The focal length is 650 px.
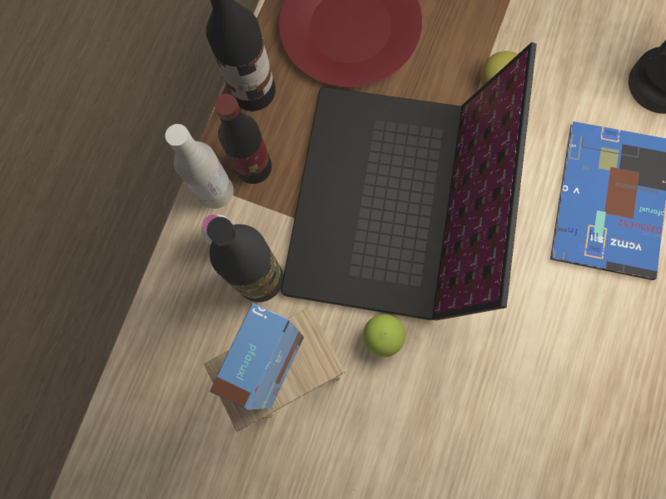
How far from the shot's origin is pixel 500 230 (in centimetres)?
82.8

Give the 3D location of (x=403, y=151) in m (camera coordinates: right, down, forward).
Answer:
(0.114, -0.158, 1.055)

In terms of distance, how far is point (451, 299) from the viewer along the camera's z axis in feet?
3.061

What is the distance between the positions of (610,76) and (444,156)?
1.039 feet

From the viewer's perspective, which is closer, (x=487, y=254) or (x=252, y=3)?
(x=487, y=254)

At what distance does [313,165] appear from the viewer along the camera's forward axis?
1056 mm

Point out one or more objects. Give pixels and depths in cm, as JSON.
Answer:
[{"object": "bottle", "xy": [244, 259], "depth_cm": 81.1}, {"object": "laptop", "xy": [412, 200], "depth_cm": 103.6}]

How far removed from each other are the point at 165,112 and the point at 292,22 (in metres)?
0.806

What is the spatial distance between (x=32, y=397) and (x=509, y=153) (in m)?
1.369

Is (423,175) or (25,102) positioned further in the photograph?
(25,102)

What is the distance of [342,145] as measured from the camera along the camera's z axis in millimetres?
1063

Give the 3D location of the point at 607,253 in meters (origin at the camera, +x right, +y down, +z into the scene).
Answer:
(0.422, 0.006, 1.004)

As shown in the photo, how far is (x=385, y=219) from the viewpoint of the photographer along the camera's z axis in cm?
103.0

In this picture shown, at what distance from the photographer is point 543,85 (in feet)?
3.563

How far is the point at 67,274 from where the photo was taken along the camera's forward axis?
1723 mm

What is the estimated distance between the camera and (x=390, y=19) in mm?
1120

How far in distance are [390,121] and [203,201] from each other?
330 mm

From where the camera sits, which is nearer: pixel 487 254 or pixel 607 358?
pixel 487 254
